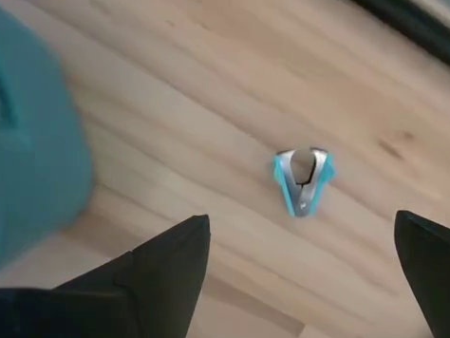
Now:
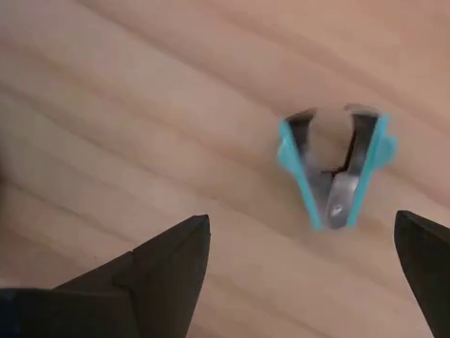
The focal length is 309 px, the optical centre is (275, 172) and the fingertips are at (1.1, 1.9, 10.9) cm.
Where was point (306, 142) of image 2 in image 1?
[288, 167]
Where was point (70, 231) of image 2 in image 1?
[133, 214]
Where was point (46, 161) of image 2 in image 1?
[123, 170]
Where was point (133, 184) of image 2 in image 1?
[175, 185]
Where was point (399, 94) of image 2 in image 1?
[339, 141]
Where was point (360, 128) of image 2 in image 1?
[317, 160]
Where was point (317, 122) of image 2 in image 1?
[294, 155]
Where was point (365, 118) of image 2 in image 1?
[320, 155]
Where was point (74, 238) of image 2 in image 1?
[136, 219]
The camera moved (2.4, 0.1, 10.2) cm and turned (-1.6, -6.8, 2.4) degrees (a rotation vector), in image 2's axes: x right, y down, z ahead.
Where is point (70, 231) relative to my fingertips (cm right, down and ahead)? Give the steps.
Same point in image 1: (133, 214)
Lens distortion: small
Corrected for the turn = (133, 214) rotated by (1.6, 6.8, -2.4) degrees = (177, 208)
Parallax in x = 177 - 70 = 107 px
Pixels from centre = 177 - 275 = -98 px
Depth = (focal length × move right - pixels from centre × move ahead) / parallax = (309 × 2.4 - (-98) × 10.2) / 107 = (741.6 - (-999.6)) / 107 = 1741.2 / 107 = 16.3 cm
Right of the camera = (x - centre x) × depth / focal length = (70 - 275) × 16.3 / 309 = -10.8 cm
Down from the camera = (y - centre y) × depth / focal length = (231 - 172) × 16.3 / 309 = 3.1 cm
Offset = (right, down, depth) - fingertips = (-10.8, 3.1, 16.3) - (1.1, 1.9, 10.9) = (-11.9, 1.2, 5.4) cm
Between the fingers? no
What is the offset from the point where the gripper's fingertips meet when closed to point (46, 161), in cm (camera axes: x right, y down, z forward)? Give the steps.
Same point in image 1: (123, 170)
Lens distortion: small
Corrected for the turn = (123, 170) rotated by (1.6, 6.8, -2.4) degrees = (166, 167)
Parallax in x = 166 - 46 = 120 px
Pixels from centre = 166 - 275 = -109 px
Depth = (focal length × move right - pixels from centre × move ahead) / parallax = (309 × 2.4 - (-109) × 10.2) / 120 = (741.6 - (-1111.8)) / 120 = 1853.4 / 120 = 15.4 cm
Right of the camera = (x - centre x) × depth / focal length = (46 - 275) × 15.4 / 309 = -11.4 cm
Down from the camera = (y - centre y) × depth / focal length = (161 - 172) × 15.4 / 309 = -0.5 cm
Offset = (right, down, depth) - fingertips = (-11.4, -0.5, 15.4) - (1.1, 1.9, 10.9) = (-12.5, -2.4, 4.5) cm
Between the fingers? no
